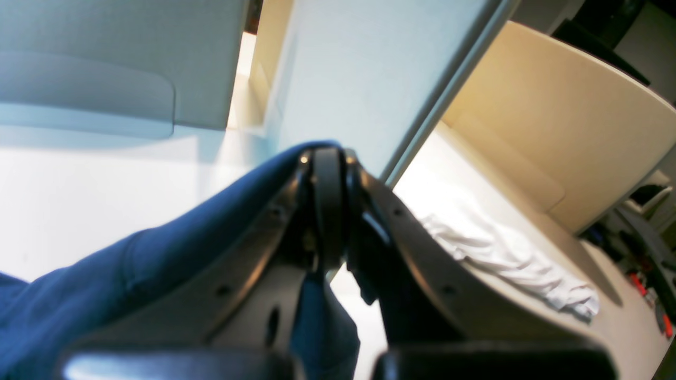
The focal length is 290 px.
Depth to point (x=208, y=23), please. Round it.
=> 49 centimeters
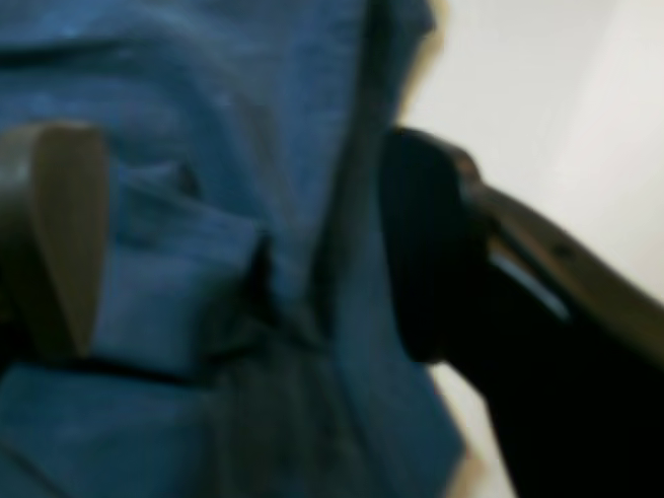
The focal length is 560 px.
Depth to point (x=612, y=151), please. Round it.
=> 21 centimeters
